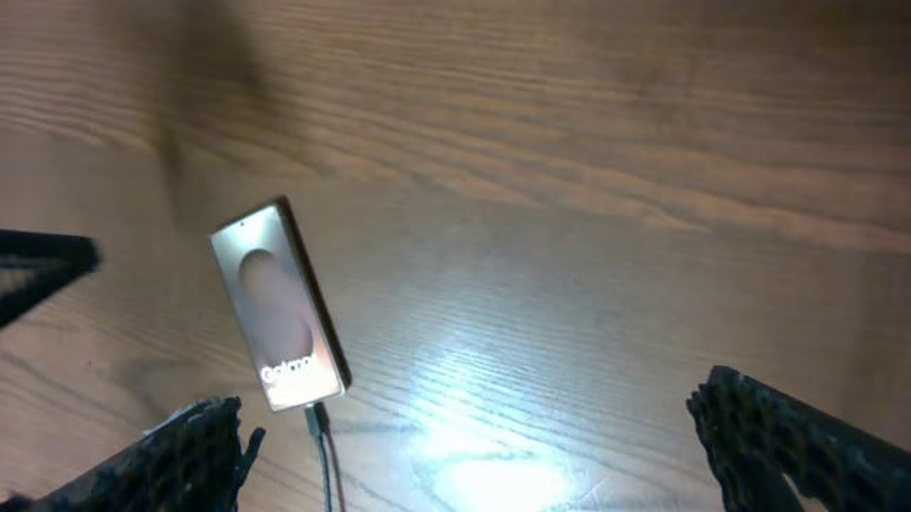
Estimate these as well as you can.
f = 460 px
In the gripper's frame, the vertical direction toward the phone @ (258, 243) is down.
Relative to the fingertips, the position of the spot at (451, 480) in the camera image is lower.
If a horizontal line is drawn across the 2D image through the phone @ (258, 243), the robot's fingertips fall below it.
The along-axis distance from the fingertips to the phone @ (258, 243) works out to 27.1 cm.
